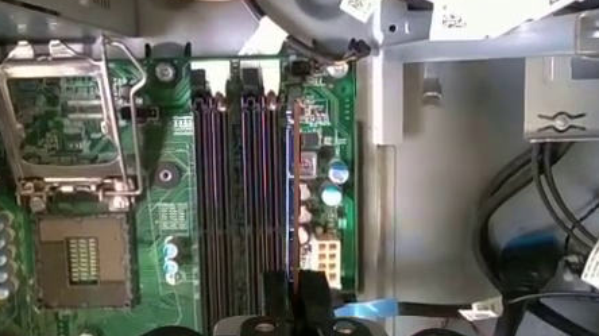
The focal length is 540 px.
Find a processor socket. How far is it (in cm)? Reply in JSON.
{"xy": [82, 258], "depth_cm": 23.0}
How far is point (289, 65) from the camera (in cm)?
22.0
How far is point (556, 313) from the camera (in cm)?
23.2
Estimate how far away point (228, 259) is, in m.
0.226
